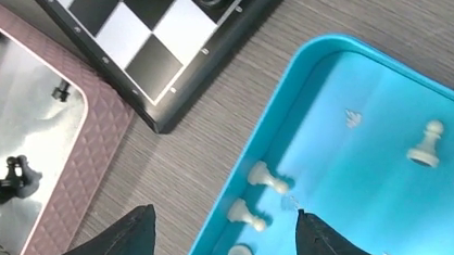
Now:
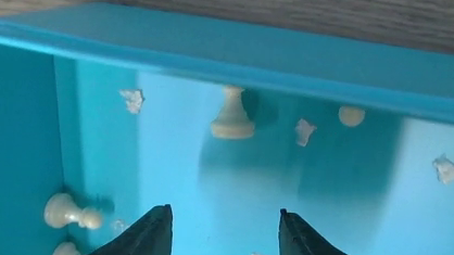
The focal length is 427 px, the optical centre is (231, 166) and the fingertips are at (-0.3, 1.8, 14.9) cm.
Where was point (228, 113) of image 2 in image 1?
[425, 145]
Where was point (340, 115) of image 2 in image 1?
out of view
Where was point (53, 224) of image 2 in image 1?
[251, 181]
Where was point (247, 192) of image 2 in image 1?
[404, 207]
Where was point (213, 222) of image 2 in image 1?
[366, 223]
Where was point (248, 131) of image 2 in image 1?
[434, 162]
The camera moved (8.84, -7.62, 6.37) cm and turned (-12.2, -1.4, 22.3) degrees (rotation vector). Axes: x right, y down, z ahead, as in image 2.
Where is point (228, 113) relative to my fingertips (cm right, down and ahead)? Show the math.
Match in image 1: (425, 145)
Lens distortion: small
Corrected for the turn = (425, 145) rotated by (12.2, 1.4, -22.3) degrees = (406, -27)
Disparity in x = 406 - 228 = 178 px
Pixels from centre = 406 - 231 = 175 px
Depth = (focal length * move right - pixels from centre * move ahead) / disparity = (427 * 8.84 - 175 * 6.37) / 178 = (3774.68 - 1114.75) / 178 = 2659.93 / 178 = 14.9 cm
Right of the camera = (x - centre x) * depth / focal length = (228 - 231) * 14.9 / 427 = -0.1 cm
Down from the camera = (y - centre y) * depth / focal length = (113 - 166) * 14.9 / 427 = -1.8 cm
From the fingertips = (right, down, depth) - fingertips = (-0.1, -1.8, 14.9) - (-0.3, 1.8, 14.9) = (0.2, -3.6, 0.0) cm
Would the fingertips close on that exact spot? no
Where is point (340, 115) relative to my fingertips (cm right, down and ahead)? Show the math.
Match in image 1: out of view, so can't triangulate
Depth by eye ≈ 13.7 cm
Right of the camera = (x - centre x) * depth / focal length = (340 - 231) * 13.7 / 427 = 3.5 cm
Down from the camera = (y - centre y) * depth / focal length = (115 - 166) * 13.7 / 427 = -1.6 cm
From the fingertips = (right, down, depth) - fingertips = (3.5, -1.6, 13.7) - (-0.3, 1.8, 14.9) = (3.8, -3.4, -1.2) cm
Would the fingertips close on that exact spot? no
